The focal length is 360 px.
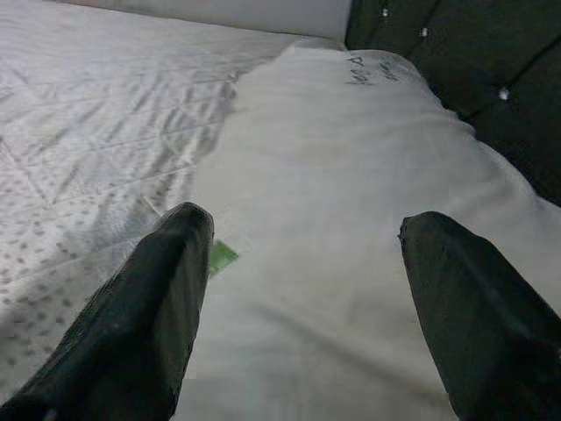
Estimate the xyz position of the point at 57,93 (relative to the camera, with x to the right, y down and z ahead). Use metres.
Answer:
(-0.422, -0.217, 0.687)

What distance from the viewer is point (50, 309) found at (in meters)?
0.327

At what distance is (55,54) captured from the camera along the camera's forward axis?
33.78 inches

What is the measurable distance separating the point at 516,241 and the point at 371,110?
0.171 metres

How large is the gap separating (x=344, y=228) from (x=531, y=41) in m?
0.328

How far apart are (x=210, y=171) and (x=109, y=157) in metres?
0.278

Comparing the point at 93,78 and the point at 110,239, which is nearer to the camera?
the point at 110,239

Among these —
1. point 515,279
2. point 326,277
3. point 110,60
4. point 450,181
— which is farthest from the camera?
point 110,60

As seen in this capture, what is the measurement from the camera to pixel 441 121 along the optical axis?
0.348 m

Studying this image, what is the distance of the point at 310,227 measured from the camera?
0.238 meters

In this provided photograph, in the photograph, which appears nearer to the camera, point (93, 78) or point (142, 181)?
point (142, 181)

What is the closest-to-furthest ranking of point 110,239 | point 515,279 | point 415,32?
point 515,279
point 110,239
point 415,32

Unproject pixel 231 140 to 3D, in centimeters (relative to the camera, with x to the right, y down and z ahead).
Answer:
(-4.7, -6.6, 35.9)

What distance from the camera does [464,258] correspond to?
7.4cm

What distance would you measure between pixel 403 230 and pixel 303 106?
27.4 cm

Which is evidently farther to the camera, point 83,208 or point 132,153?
point 132,153

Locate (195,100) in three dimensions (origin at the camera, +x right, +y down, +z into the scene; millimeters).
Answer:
(-172, -220, 743)

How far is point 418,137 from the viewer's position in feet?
1.007

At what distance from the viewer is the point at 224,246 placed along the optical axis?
0.816 feet

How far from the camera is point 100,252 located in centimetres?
38.9

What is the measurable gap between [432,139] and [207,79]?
665 millimetres

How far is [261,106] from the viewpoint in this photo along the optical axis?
39.3 cm

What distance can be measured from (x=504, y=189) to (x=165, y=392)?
0.281 metres
